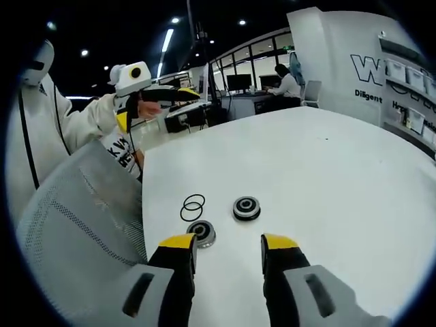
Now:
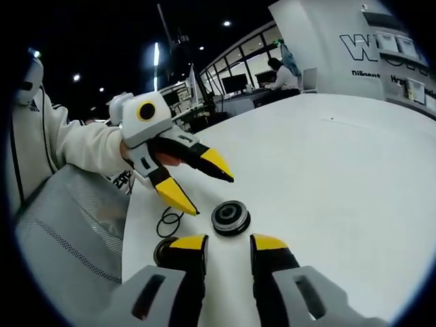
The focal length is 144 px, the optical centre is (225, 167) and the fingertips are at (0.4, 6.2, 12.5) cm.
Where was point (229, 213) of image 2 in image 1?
[247, 205]
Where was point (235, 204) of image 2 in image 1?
[251, 199]
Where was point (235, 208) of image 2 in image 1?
[251, 202]
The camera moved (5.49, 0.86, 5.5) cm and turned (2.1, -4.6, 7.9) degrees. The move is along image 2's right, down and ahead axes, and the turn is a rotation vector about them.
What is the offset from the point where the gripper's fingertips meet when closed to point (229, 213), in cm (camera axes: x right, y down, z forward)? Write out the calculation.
Same point in image 1: (247, 205)
Lens distortion: small
With the camera's turn undone = (247, 205) rotated by (-2.1, 4.6, -7.9) degrees = (265, 207)
Parallax in x = 265 − 229 = 36 px
Pixels from centre = 265 − 225 = 40 px
Depth = (focal length × move right − pixels from centre × move ahead) ÷ parallax = (144 × 5.49 − 40 × 5.5) ÷ 36 = (790.56 − 220) ÷ 36 = 570.56 ÷ 36 = 15.8 cm
Right of the camera ≈ 0.4 cm
Down from the camera ≈ 5.3 cm
From the fingertips = (right, down, depth) − fingertips = (0.4, 5.3, 15.8) − (0.4, 6.2, 12.5) = (0.0, -0.9, 3.3) cm
Between the fingers? no
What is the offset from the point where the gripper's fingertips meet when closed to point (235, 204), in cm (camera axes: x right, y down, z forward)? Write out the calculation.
Same point in image 1: (251, 199)
Lens distortion: small
With the camera's turn undone = (251, 199) rotated by (-2.1, 4.6, -7.9) degrees = (268, 200)
Parallax in x = 268 − 235 = 33 px
Pixels from centre = 268 − 225 = 43 px
Depth = (focal length × move right − pixels from centre × move ahead) ÷ parallax = (144 × 5.49 − 43 × 5.5) ÷ 33 = (790.56 − 236.5) ÷ 33 = 554.06 ÷ 33 = 16.8 cm
Right of the camera = (x − centre x) × depth ÷ focal length = (235 − 225) × 16.8 ÷ 144 = 1.2 cm
Down from the camera = (y − centre y) × depth ÷ focal length = (204 − 167) × 16.8 ÷ 144 = 4.3 cm
From the fingertips = (right, down, depth) − fingertips = (1.2, 4.3, 16.8) − (0.4, 6.2, 12.5) = (0.8, -1.9, 4.3) cm
Between the fingers? no
